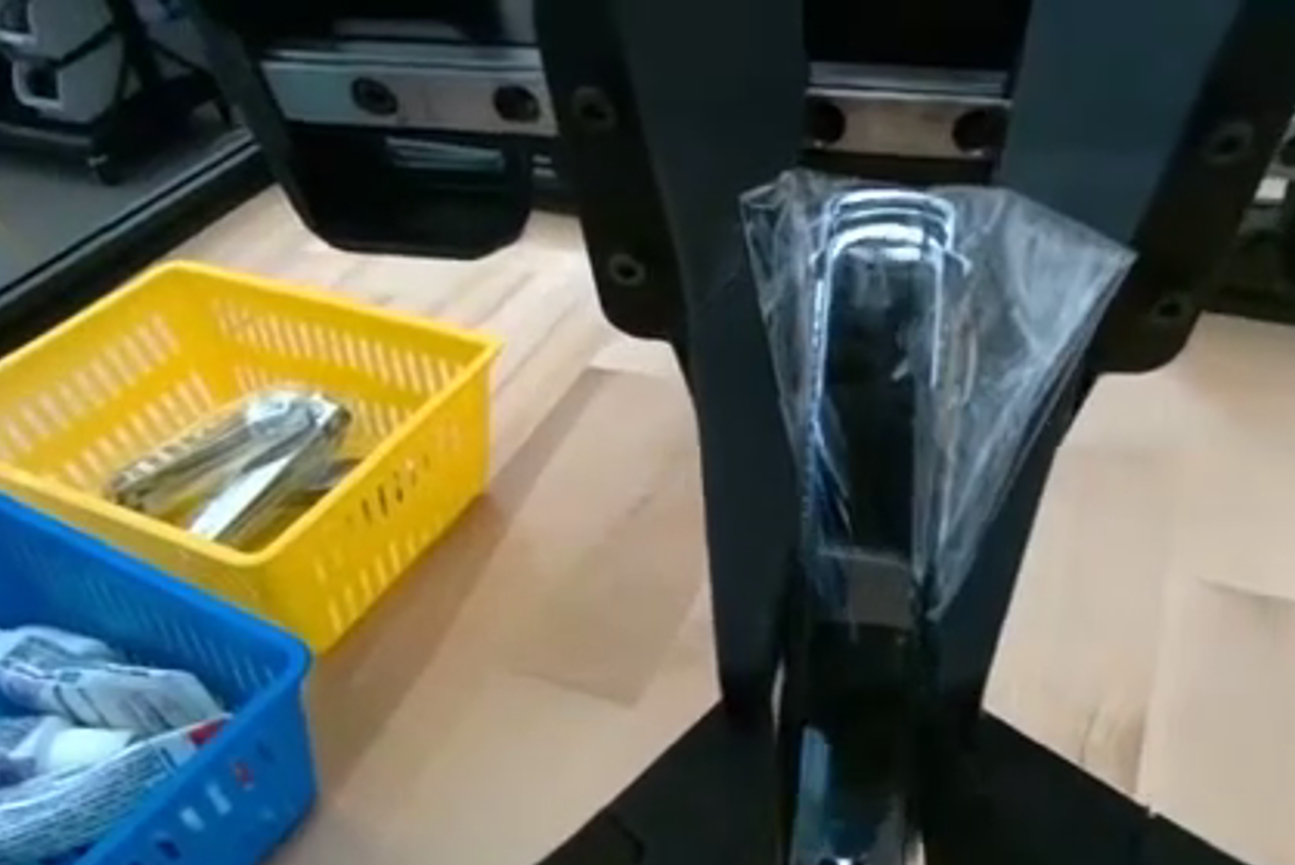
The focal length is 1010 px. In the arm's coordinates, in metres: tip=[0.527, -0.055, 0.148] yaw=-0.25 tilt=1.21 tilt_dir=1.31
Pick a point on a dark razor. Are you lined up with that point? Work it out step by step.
Dark razor: at (850, 466)
Going straight down, the gripper lands at: (851, 742)
Offset right in the picture ≈ -0.002 m
Offset up in the picture ≈ 0.003 m
Picture right, in the arm's axes = (cos(yaw), sin(yaw)) = (cos(-0.25), sin(-0.25)) = (0.969, -0.247)
Picture up, in the arm's axes = (-sin(yaw), cos(yaw)) = (0.247, 0.969)
Move = offset right × picture right + offset up × picture up = -0.002 × (0.969, -0.247) + 0.003 × (0.247, 0.969) = (-0.001, 0.003) m
Goal = tip + move = (0.527, -0.055) + (-0.001, 0.003) = (0.526, -0.052) m
Length of the move = √((-0.001)² + 0.003²) = 0.003 m
Lined up (within 0.02 m)? 0.003 < 0.02, so yes
